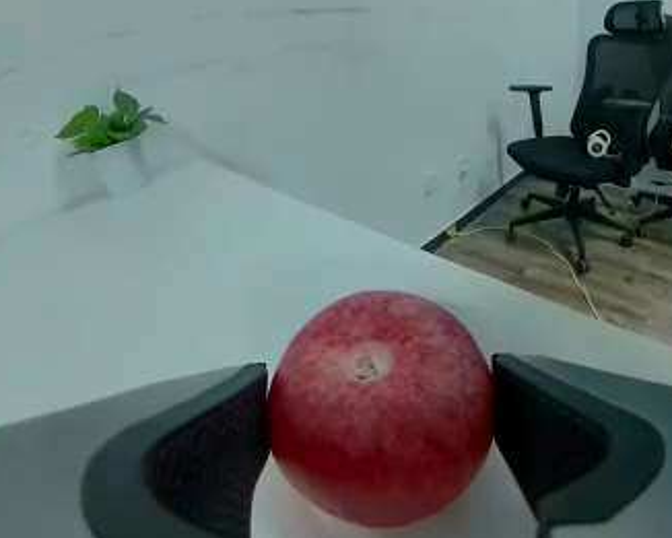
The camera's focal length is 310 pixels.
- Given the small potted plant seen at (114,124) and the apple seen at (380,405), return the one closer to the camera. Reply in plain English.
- Of the small potted plant seen at (114,124) and the apple seen at (380,405), the camera is closer to the apple.
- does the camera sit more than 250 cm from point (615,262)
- no
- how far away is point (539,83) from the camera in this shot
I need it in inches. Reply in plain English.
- The z-distance from the camera to point (539,83) is 62.4 in.
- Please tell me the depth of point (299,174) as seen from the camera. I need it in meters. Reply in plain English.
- From the lens, point (299,174) is about 0.883 m away.
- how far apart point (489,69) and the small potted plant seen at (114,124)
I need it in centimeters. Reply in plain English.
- From point (489,69) to the small potted plant seen at (114,124) it is 158.1 cm.
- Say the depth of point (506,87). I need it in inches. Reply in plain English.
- From the viewpoint of this photo, point (506,87) is 54.5 in away.
